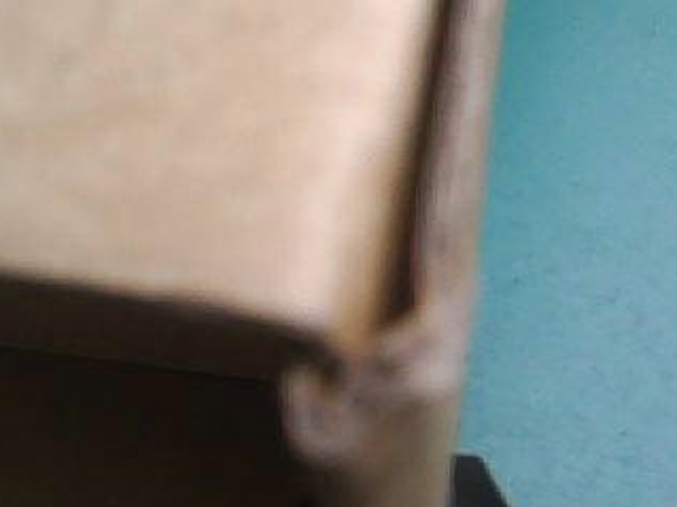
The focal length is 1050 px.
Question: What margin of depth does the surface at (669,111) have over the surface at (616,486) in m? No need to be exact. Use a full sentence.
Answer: The depth of the surface at (669,111) minus the depth of the surface at (616,486) comes out to 0.06 m.

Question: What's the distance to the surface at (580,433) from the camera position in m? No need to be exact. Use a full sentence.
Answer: The estimated depth of the surface at (580,433) from the camera is 0.24 m.

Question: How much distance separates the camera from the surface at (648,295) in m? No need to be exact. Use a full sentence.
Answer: The surface at (648,295) lies at roughly 0.26 m from the camera.

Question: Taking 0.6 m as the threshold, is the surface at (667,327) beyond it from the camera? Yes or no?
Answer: no

